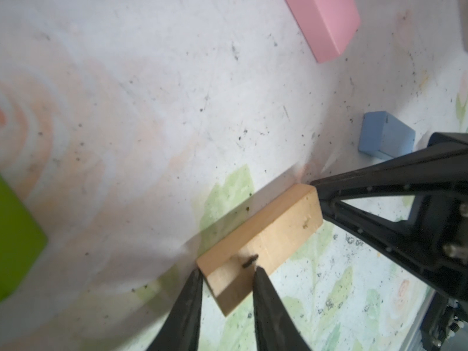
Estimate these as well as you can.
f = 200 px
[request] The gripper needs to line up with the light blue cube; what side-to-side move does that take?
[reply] right 12 centimeters
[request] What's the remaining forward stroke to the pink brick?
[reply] 6 centimeters
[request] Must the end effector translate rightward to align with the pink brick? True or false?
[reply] true
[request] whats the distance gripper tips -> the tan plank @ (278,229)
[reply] 3 centimeters
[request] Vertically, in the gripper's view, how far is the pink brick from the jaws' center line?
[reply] up 11 centimeters
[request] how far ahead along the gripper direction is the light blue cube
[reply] 8 centimeters
